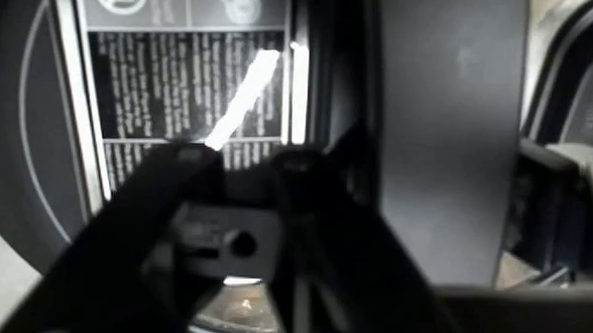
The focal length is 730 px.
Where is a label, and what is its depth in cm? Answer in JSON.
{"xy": [184, 4], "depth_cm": 15.8}
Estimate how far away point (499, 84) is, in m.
0.129
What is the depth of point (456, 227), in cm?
13.6
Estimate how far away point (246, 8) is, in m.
0.158
